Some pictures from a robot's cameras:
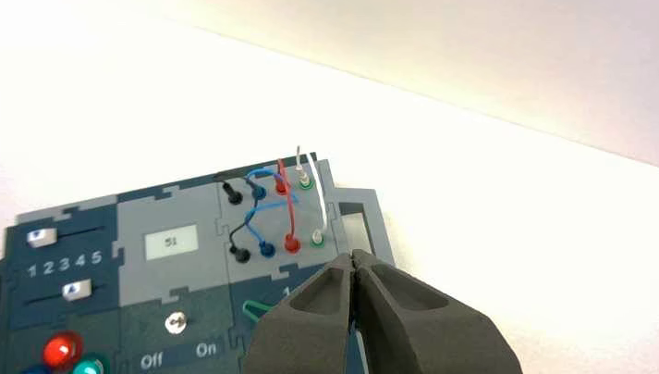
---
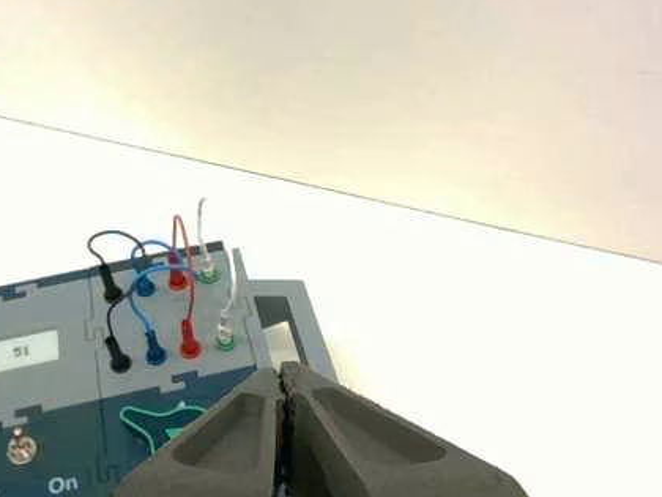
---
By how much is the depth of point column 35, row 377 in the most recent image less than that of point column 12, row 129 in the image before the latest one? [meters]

0.110 m

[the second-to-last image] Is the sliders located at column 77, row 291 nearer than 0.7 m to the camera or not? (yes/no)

yes

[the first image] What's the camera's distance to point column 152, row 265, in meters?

0.353 m

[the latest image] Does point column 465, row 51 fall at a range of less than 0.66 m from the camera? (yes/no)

yes

